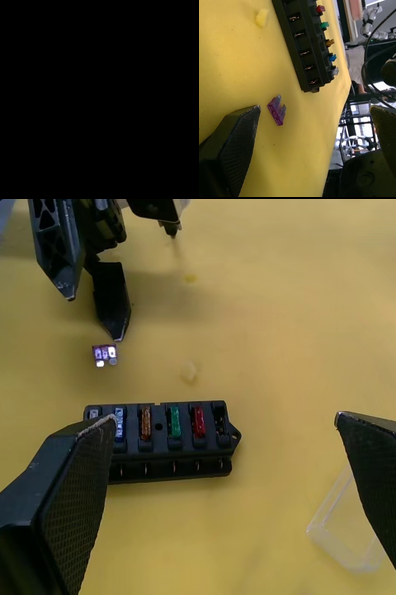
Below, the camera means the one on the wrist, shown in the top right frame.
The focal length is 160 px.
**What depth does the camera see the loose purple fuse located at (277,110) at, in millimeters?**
118 mm, roughly.

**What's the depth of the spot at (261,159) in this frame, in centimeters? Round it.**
It's roughly 9 cm from the lens.

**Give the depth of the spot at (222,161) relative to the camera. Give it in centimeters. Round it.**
Looks like 6 cm.

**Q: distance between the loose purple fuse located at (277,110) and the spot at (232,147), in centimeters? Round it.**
approx 5 cm

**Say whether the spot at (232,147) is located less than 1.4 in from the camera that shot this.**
no

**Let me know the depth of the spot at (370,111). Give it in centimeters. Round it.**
Roughly 10 cm.

